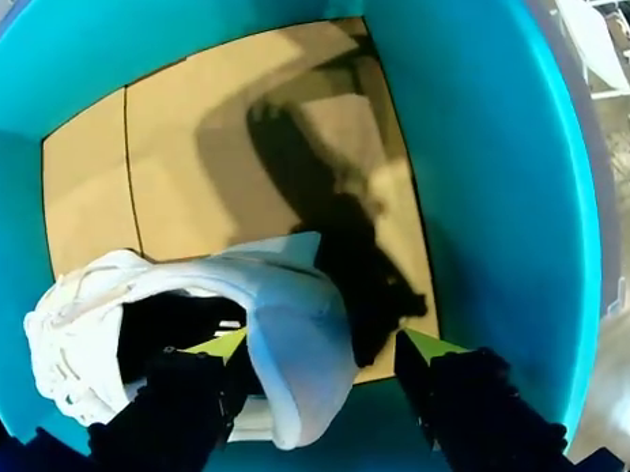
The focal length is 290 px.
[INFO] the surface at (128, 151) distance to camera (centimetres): 19.6
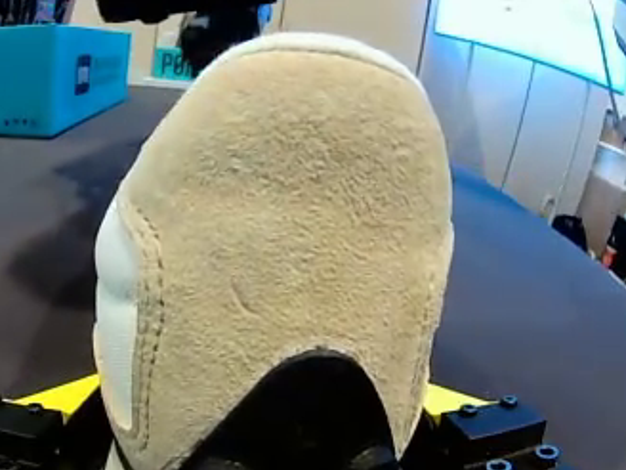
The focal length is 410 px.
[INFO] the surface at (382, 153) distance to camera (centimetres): 6.5
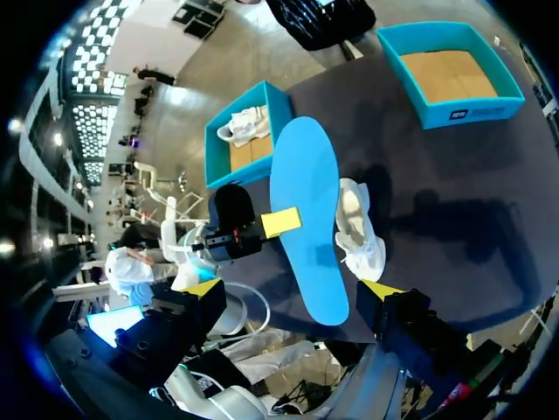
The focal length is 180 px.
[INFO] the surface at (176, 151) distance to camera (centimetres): 299.7
